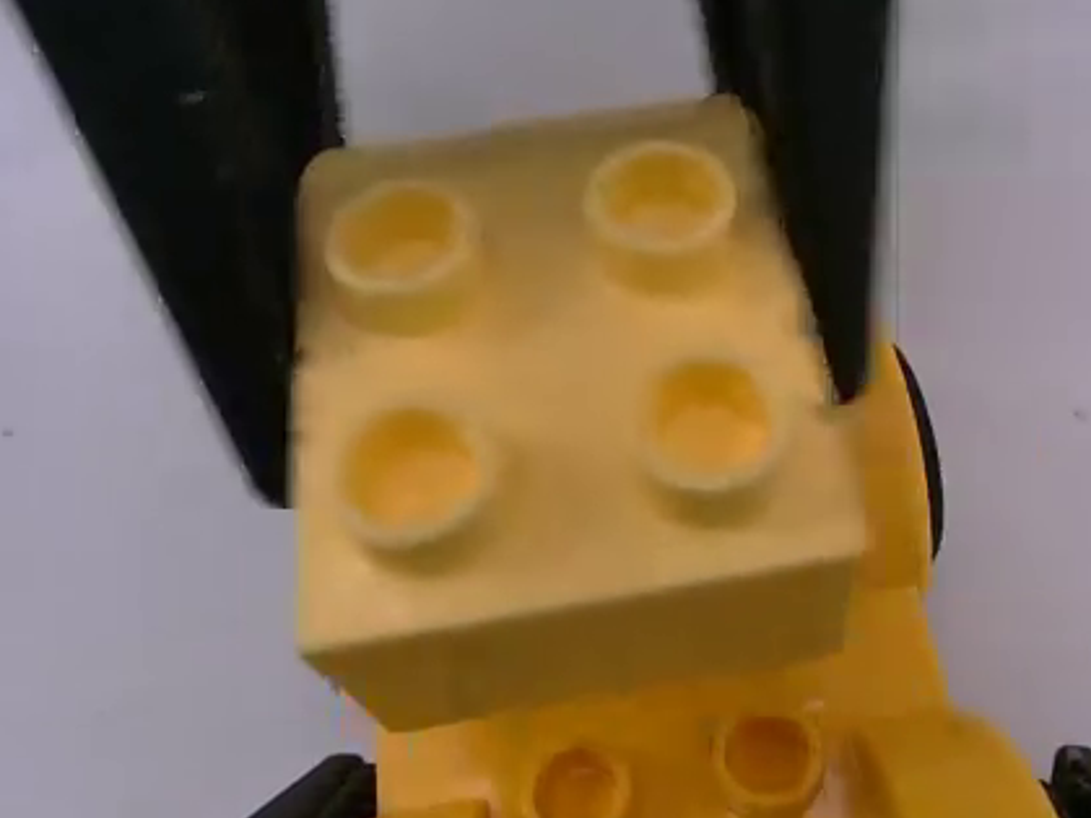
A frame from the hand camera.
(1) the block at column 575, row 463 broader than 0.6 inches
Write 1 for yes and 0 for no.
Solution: 1
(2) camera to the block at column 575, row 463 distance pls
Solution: 2.4 inches
